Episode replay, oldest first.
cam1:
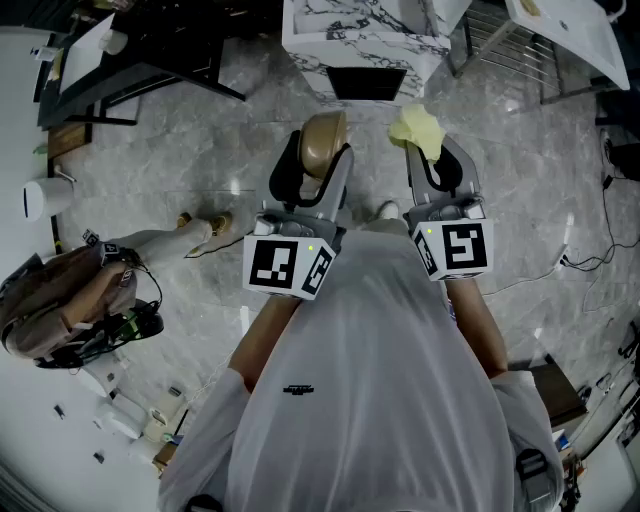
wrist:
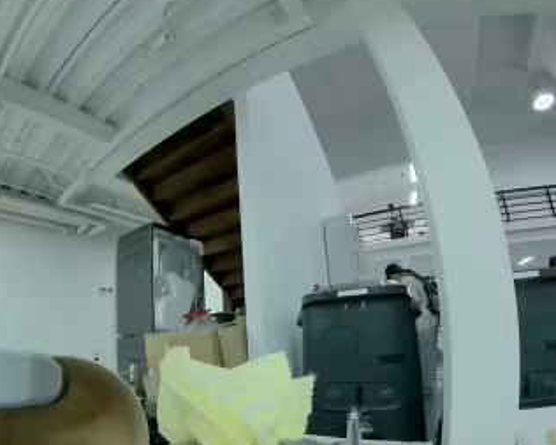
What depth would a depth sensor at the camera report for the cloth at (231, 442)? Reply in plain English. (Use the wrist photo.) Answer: 0.2 ft.
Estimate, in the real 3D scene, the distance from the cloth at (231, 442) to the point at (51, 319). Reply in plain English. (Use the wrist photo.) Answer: They're about 12.0 ft apart.
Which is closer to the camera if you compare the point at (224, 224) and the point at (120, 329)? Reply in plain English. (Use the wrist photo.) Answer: That's the point at (120, 329).
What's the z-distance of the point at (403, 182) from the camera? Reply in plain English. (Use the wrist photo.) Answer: It's about 19.9 ft away.
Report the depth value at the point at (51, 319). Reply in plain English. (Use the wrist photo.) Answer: Its depth is about 7.7 ft.
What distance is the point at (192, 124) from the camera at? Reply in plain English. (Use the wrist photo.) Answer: 7.4 ft.
